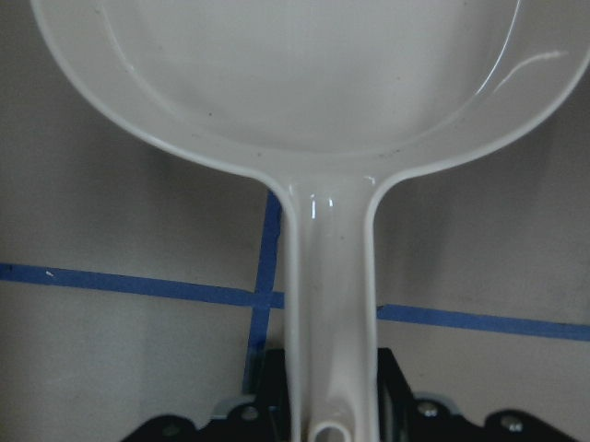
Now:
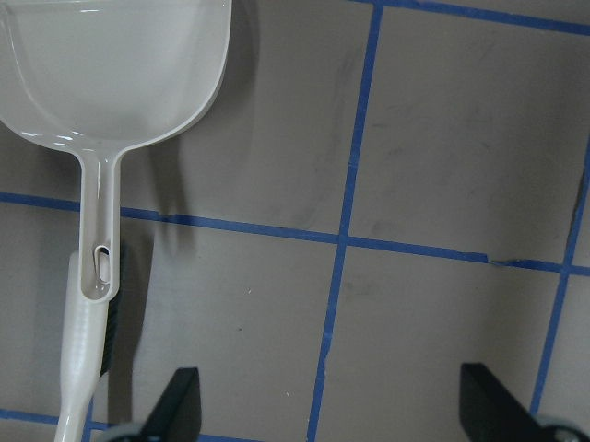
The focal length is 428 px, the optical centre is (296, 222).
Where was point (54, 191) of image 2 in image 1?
[170, 266]
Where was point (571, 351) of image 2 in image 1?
out of view
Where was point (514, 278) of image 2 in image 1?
out of view
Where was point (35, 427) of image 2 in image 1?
out of view
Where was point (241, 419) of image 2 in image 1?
out of view
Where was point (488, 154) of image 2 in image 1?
out of view
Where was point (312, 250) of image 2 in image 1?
out of view
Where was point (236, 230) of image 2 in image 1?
[490, 330]
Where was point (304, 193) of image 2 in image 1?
out of view
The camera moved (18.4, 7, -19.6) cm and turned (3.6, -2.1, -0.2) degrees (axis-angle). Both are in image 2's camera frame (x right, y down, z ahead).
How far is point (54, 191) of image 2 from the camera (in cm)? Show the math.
Same point in image 1: (170, 266)
Lens distortion: small
Without the rotation = (170, 266) rotated by (-3.6, 2.1, 0.2) degrees = (186, 292)
Shift in x = 186 - 54 = 132 px
Pixels from centre = 186 - 296 = -110 px
Depth = (focal length × move right - pixels from centre × move ahead) / shift = (428 × 18.4 - (-110) × (-19.6)) / 132 = (7875.2 - 2156) / 132 = 5719.2 / 132 = 43.3 cm
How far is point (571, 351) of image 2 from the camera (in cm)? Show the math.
Same point in image 1: out of view, so can't triangulate
Estimated depth ≈ 45.6 cm
